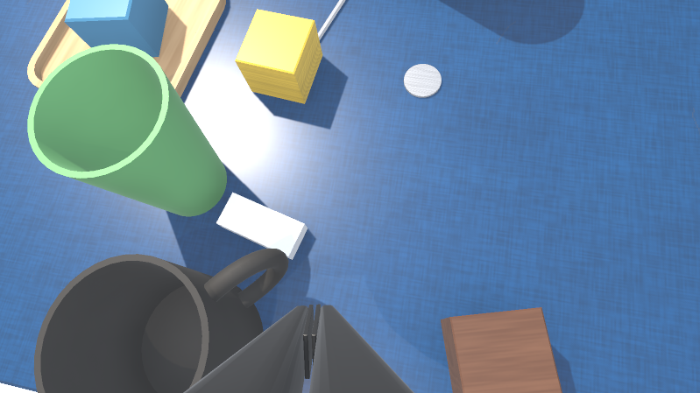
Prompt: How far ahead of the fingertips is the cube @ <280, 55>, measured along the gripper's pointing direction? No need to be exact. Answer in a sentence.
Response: For the fingertips to be even with the cube @ <280, 55>, the arm must advance 17 cm.

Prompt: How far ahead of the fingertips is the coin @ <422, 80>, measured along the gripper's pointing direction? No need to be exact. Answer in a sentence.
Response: For the fingertips to be even with the coin @ <422, 80>, the arm must advance 20 cm.

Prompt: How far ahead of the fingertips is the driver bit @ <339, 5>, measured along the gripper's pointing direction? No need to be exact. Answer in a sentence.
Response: For the fingertips to be even with the driver bit @ <339, 5>, the arm must advance 23 cm.

